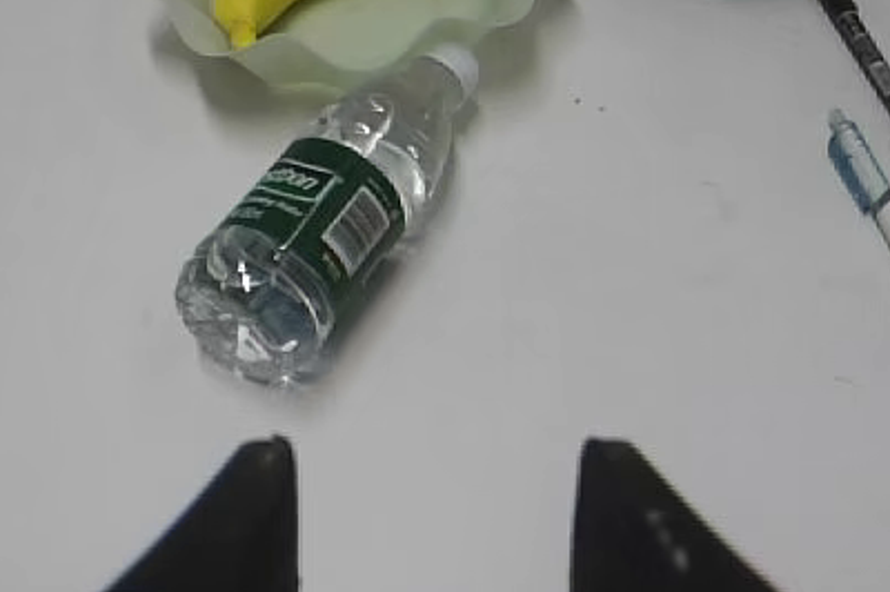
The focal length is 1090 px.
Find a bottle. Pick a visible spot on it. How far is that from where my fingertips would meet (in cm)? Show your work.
Where the fingertips would meet: pixel (433, 545), depth ~ 12.0 cm
Bottle: pixel (328, 221), depth ~ 39.2 cm
Forward = object depth - fingertip depth = 39.2 - 12.0 = 27.2 cm
Right of the fingertips ~ -3.2 cm
Down from the fingertips ~ -3.6 cm
Total distance = sqrt(forward**2 + right**2 + down**2) = sqrt(27.2**2 + (-3.2)**2 + (-3.6)**2) = 27.6 cm
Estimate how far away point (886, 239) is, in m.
0.46
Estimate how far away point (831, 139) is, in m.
0.49
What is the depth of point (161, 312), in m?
0.44
